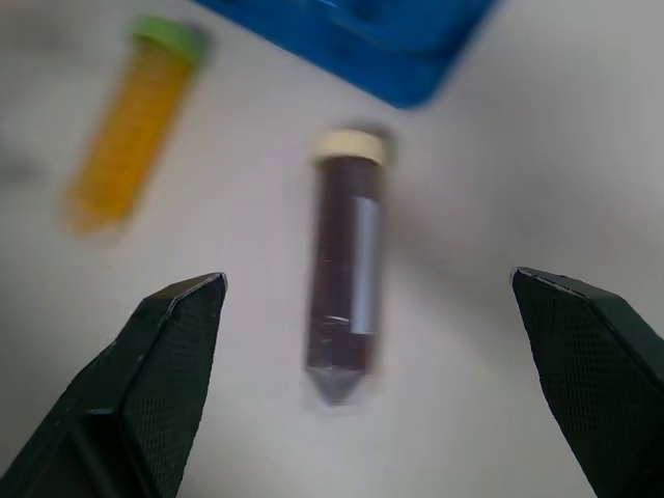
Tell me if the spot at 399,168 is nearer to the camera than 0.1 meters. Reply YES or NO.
NO
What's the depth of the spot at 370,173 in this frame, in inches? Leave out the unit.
7.1
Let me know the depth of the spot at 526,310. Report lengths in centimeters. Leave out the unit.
9.4
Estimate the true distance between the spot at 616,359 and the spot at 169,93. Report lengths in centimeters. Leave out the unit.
21.5
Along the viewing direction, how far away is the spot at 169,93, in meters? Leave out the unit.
0.210
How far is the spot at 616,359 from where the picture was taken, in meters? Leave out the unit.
0.064
